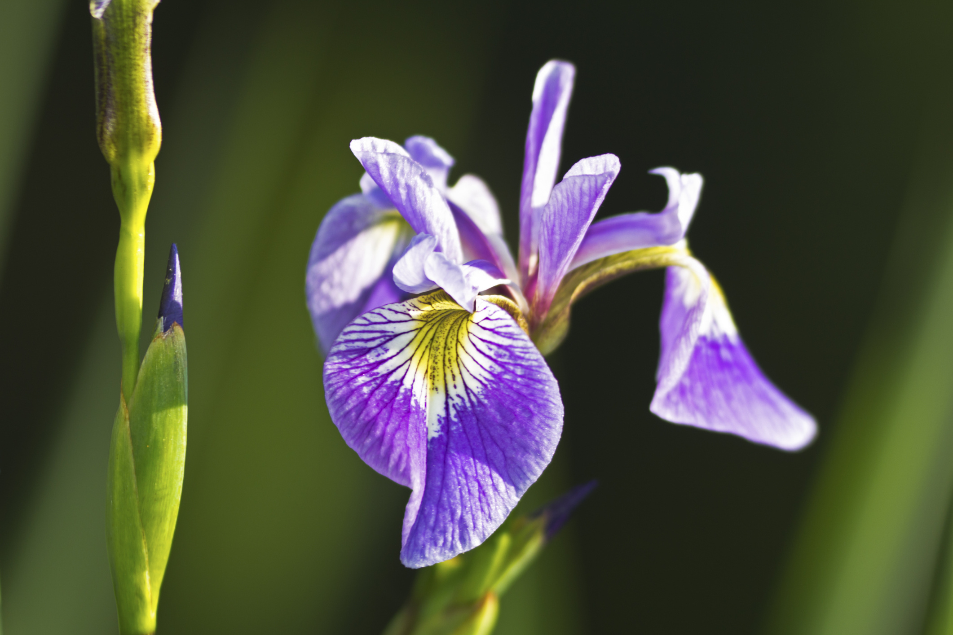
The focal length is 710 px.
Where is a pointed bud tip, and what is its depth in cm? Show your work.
Position in the image: (172, 293)
Edge pixels: (168, 330), (174, 243)
Apparent span = √((174 − 168)² + (330 − 243)²) = 87 px
Actual span ≈ 1.2 cm
Depth = focal length × actual span ÷ apparent span = 710 × 1.2 ÷ 87 = 9.8 cm
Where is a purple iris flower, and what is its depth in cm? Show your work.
Position in the image: (500, 320)
Edge pixels: (317, 331), (729, 312)
Apparent span = √((729 − 317)² + (331 − 312)²) = 412 px
Actual span ≈ 6.9 cm
Depth = focal length × actual span ÷ apparent span = 710 × 6.9 ÷ 412 = 11.9 cm
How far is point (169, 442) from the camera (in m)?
0.10
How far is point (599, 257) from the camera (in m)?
0.14
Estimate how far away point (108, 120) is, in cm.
10.0
